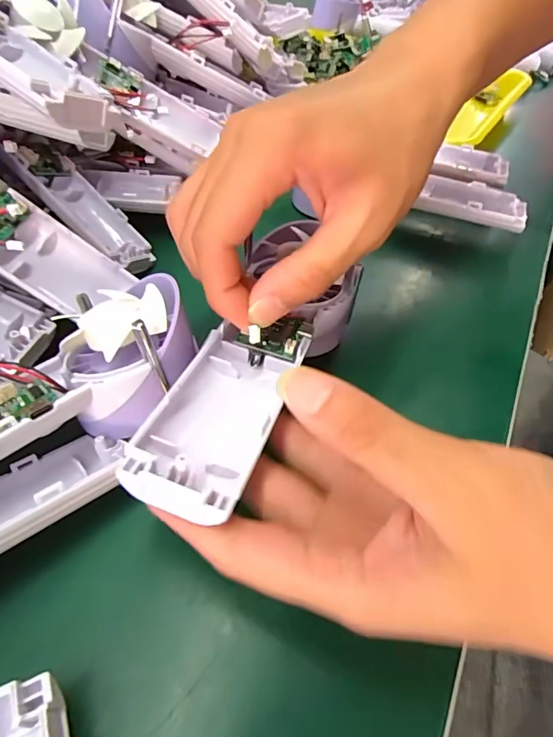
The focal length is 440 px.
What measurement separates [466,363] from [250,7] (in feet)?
1.06

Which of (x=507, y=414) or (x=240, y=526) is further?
(x=507, y=414)

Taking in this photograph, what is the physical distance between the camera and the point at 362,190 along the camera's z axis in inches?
6.64

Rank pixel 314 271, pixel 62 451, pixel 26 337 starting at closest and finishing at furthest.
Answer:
1. pixel 314 271
2. pixel 62 451
3. pixel 26 337

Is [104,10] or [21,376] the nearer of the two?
[21,376]

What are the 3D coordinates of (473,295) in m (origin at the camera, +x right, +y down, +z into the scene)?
(0.155, -0.058, 0.343)

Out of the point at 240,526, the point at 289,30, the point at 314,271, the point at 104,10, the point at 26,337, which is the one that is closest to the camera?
the point at 240,526

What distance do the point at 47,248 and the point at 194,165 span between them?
130 millimetres

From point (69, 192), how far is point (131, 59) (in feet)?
0.36

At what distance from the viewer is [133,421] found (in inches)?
7.40

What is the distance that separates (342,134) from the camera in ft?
0.53

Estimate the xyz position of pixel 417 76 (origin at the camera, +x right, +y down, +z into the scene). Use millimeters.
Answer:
(58, -121, 180)

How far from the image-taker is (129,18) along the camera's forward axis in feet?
0.98

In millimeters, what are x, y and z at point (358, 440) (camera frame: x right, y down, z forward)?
(25, 22, 131)

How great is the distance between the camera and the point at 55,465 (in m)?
0.19

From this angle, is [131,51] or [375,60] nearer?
[375,60]

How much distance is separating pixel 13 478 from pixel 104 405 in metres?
0.05

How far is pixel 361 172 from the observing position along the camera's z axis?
0.17 m

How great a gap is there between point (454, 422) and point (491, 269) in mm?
179

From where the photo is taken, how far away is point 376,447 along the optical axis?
5.07 inches

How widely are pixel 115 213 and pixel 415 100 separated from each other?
0.20 m

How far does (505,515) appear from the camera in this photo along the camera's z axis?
11.4cm

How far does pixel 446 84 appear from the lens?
7.04 inches
